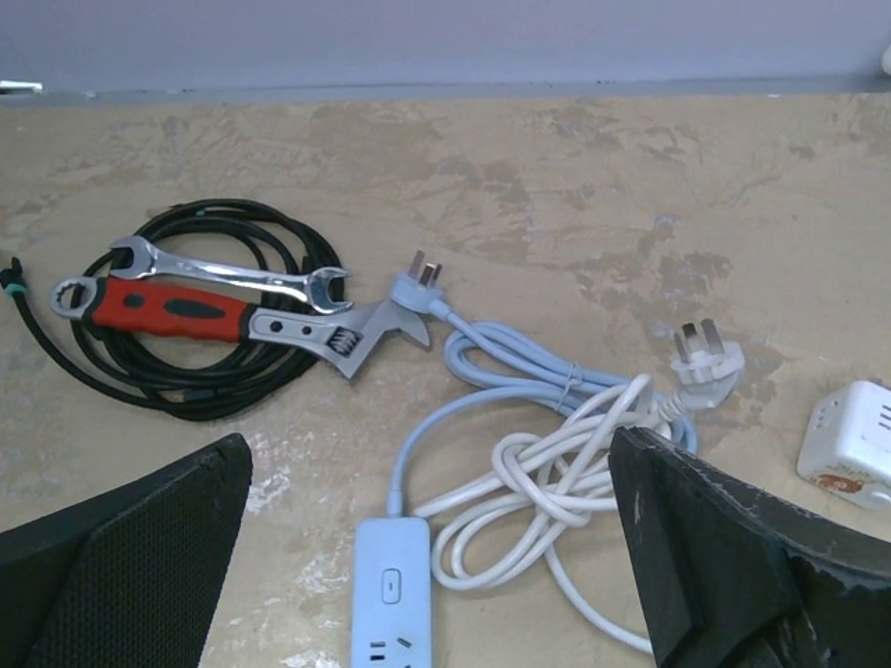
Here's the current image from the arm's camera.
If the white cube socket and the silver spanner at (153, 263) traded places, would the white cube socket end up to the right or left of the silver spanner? left
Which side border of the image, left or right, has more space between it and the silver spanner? right
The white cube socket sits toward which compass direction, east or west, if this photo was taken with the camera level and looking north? east
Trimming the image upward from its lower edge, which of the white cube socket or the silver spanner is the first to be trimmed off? the white cube socket
